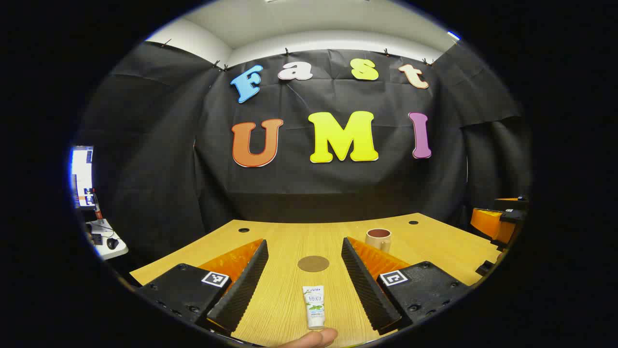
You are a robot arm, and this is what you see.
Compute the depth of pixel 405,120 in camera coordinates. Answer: About 67.2 centimetres
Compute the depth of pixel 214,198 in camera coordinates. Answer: About 71.2 centimetres
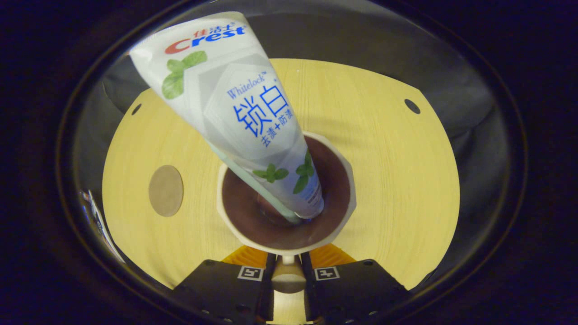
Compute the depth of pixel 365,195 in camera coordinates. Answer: About 18.0 centimetres
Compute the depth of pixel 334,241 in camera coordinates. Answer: About 16.1 centimetres
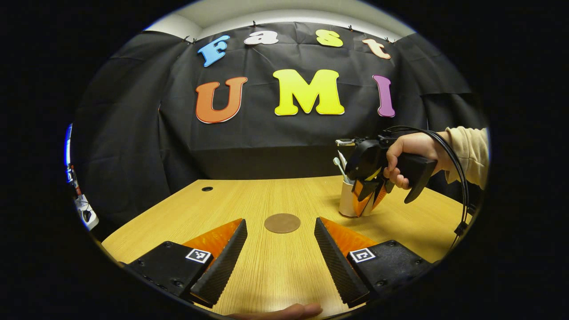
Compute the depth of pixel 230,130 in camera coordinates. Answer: About 62.0 centimetres
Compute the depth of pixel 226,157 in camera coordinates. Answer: About 64.2 centimetres
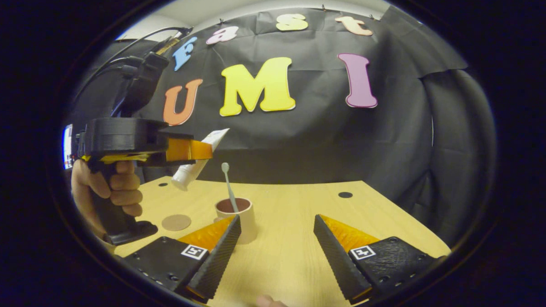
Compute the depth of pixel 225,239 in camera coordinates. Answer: About 9.0 centimetres
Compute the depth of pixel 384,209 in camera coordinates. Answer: About 30.2 centimetres
